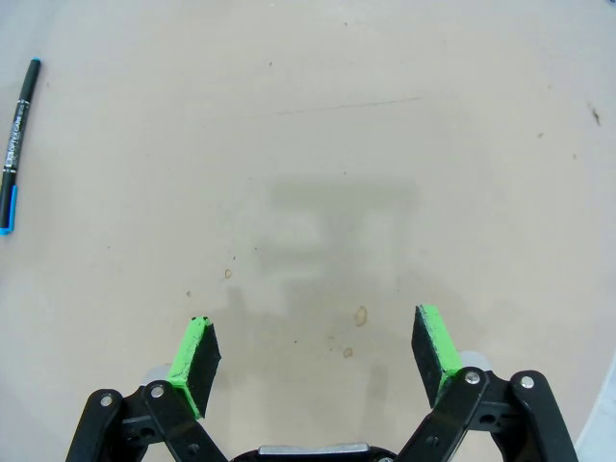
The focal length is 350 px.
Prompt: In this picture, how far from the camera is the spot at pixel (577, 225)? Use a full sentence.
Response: Looking through the camera, the spot at pixel (577, 225) is about 18.7 centimetres away.

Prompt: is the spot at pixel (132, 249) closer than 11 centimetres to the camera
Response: No.

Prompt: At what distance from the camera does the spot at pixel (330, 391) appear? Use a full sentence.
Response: Relative to the camera, the spot at pixel (330, 391) sits at a depth of 19.2 centimetres.

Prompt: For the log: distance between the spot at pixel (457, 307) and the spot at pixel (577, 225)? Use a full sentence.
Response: Between the spot at pixel (457, 307) and the spot at pixel (577, 225), the distance is 10.7 centimetres.

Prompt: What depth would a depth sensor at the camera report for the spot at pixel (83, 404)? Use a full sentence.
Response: The spot at pixel (83, 404) lies at roughly 19.4 centimetres from the camera.

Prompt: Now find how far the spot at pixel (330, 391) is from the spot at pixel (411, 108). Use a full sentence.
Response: The real-world distance between the spot at pixel (411, 108) and the spot at pixel (330, 391) is approximately 17.1 centimetres.

